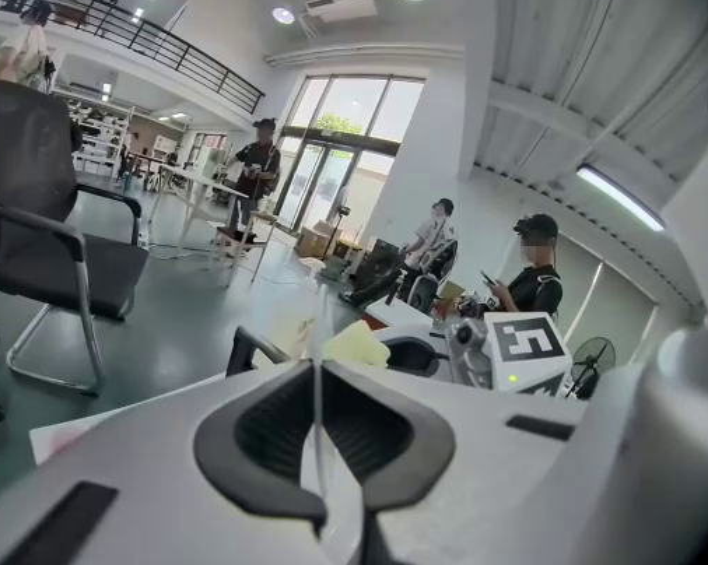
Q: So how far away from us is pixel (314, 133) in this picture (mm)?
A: 4249 millimetres
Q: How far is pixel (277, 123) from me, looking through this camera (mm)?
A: 4312 millimetres
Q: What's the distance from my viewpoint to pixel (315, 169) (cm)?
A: 434.2 centimetres
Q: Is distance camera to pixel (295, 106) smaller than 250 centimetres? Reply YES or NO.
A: NO
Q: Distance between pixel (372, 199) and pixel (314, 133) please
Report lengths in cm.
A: 230.4 centimetres
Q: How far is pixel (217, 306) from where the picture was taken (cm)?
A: 129.4 centimetres
